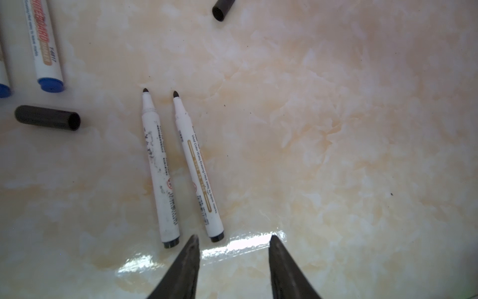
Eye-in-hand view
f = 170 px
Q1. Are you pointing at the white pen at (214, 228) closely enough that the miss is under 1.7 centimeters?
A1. No.

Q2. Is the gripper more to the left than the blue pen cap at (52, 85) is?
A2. No.

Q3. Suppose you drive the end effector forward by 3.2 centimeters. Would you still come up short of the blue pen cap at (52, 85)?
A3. Yes.

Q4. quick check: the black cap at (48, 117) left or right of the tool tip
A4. The black cap at (48, 117)? left.

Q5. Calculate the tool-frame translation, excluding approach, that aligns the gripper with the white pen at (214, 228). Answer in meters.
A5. Move 0.014 meters to the left and 0.031 meters down.

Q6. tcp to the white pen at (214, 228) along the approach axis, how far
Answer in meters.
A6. That'd be 0.036 meters.

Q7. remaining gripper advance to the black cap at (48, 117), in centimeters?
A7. Around 6.1 centimeters to go.

